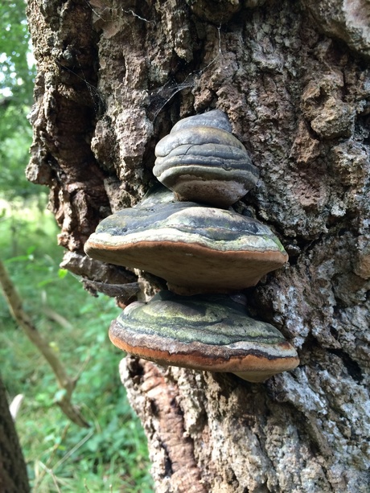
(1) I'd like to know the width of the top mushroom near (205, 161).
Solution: 7.9 centimeters
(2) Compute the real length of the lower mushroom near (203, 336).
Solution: 14.3 centimeters
